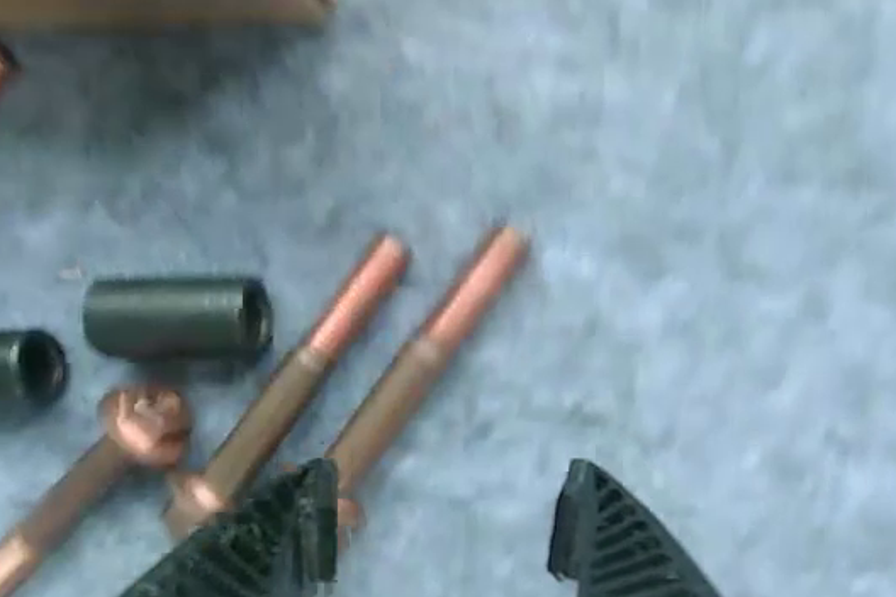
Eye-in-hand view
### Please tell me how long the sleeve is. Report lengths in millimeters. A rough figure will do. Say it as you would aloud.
thirty-seven millimetres

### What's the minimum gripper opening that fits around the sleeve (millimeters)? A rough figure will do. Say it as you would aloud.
sixteen millimetres

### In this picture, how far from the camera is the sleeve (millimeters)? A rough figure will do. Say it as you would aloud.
one hundred forty-eight millimetres

